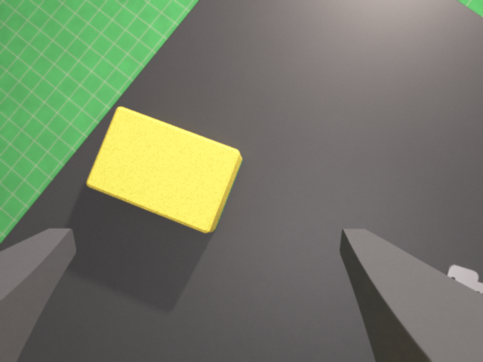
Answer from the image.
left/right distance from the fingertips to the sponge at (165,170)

Left: 1.8 inches

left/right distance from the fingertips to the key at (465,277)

Right: 7.0 inches

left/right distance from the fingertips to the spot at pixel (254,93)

Right: 0.8 inches

